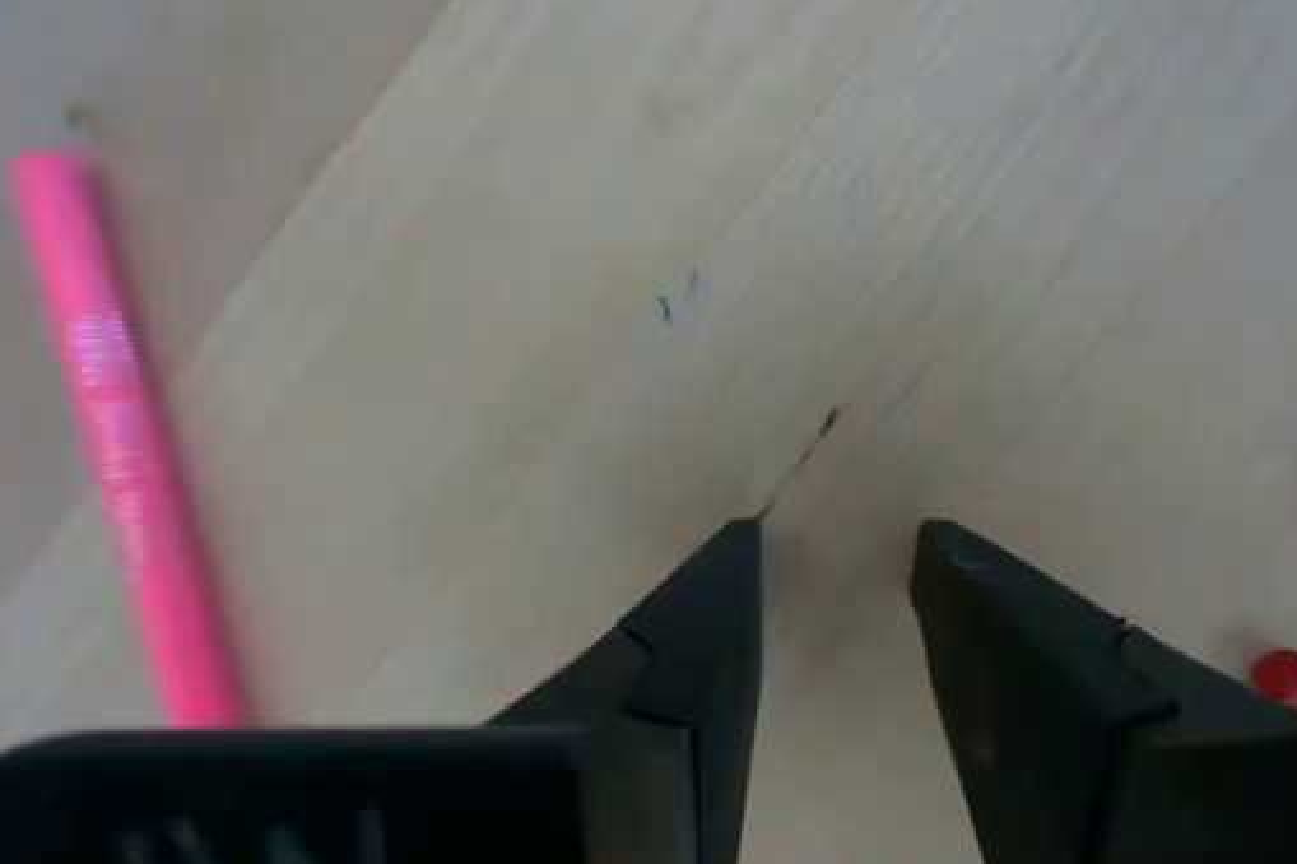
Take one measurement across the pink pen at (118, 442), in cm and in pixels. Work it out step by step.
Real span ≈ 1.0 cm
Edge pixels: (84, 453), (170, 428)
Span in the image = √((170 - 84)² + (453 - 428)²) = 90 px
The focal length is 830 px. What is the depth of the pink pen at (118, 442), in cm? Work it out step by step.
Depth = focal length · real span / span in the image = 830 · 1.0 / 90 = 9.2 cm
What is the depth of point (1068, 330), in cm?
8.8
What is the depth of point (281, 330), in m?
0.093
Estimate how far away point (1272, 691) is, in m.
0.090
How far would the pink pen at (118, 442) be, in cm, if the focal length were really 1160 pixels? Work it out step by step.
Depth = focal length · real span / span in the image = 1160 · 1.0 / 90 = 12.9 cm
